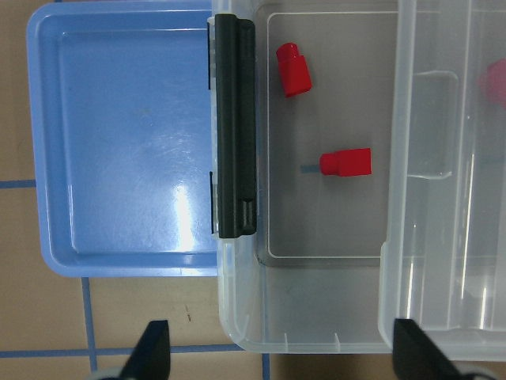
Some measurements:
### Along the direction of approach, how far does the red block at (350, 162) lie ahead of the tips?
Roughly 27.7 cm.

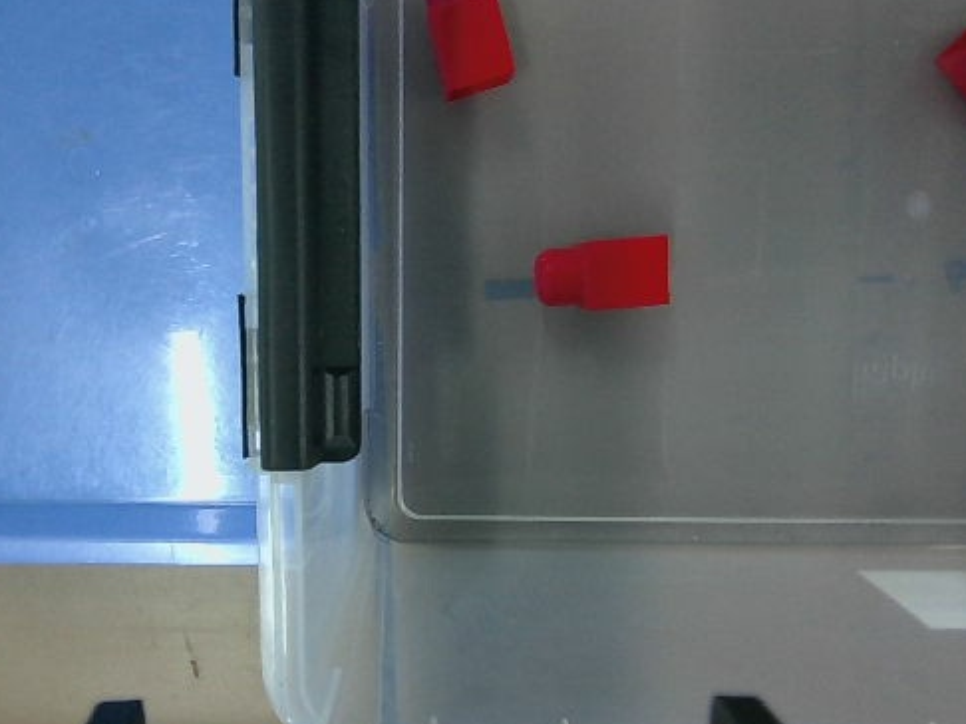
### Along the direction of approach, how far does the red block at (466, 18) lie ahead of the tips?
Roughly 26.3 cm.

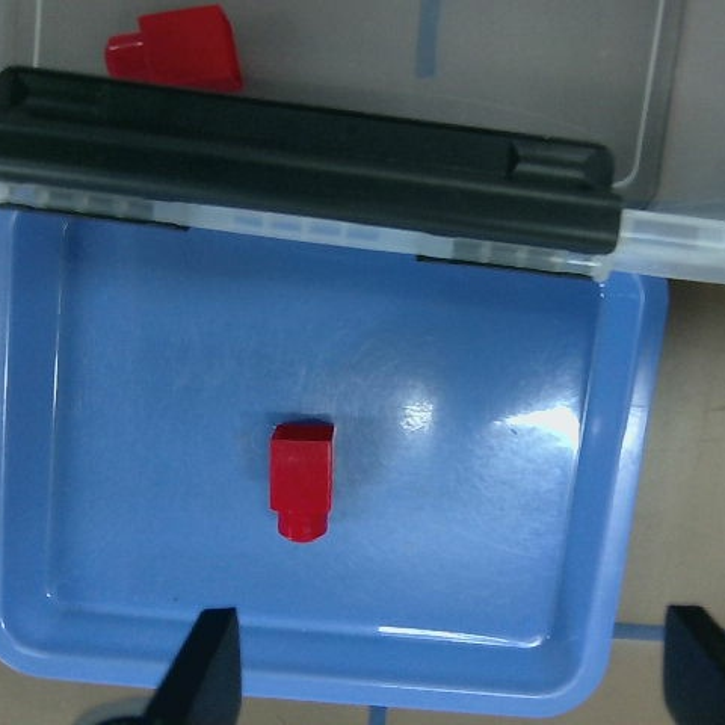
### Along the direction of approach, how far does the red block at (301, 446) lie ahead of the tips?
Roughly 19.0 cm.

